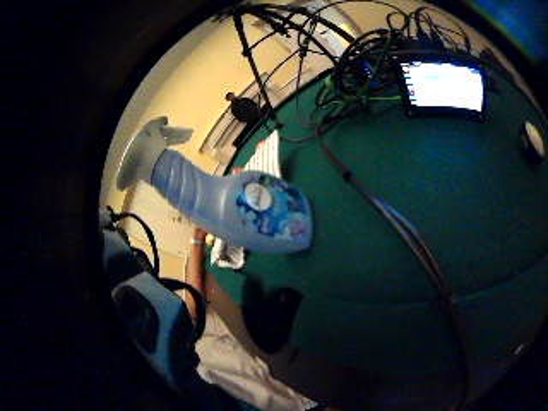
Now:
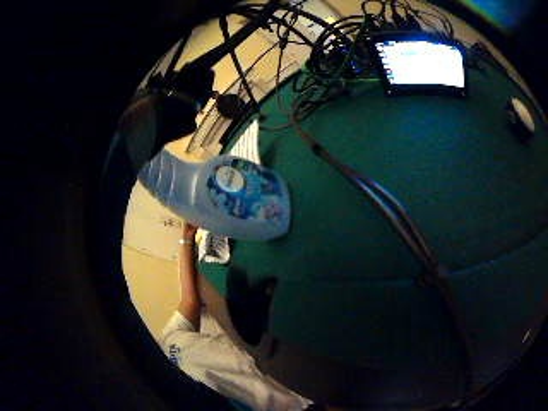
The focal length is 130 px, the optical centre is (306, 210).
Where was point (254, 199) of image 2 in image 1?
[281, 217]
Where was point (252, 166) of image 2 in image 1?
[277, 182]
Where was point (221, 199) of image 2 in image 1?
[250, 216]
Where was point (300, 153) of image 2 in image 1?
[321, 169]
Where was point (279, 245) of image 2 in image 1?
[299, 259]
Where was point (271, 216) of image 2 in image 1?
[296, 233]
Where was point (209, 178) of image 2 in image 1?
[238, 196]
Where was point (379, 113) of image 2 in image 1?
[399, 135]
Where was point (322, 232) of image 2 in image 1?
[343, 250]
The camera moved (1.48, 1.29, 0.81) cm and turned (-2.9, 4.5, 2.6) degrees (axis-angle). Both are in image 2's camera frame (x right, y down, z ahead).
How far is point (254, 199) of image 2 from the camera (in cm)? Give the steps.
Match in image 1: (281, 217)
Lens distortion: small
Corrected for the turn = (281, 217) rotated by (2.9, -4.5, -2.6) degrees = (270, 212)
Parallax in x = 270 - 254 = 16 px
Pixels from centre = 270 - 306 = -36 px
Depth = (focal length * move right - pixels from centre * move ahead) / parallax = (130 * 1.48 - (-36) * 0.81) / 16 = (192.4 - (-29.16)) / 16 = 221.56 / 16 = 13.8 cm
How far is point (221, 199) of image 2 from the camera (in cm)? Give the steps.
Match in image 1: (250, 216)
Lens distortion: too large to triangulate
Depth by eye ~ 10.3 cm
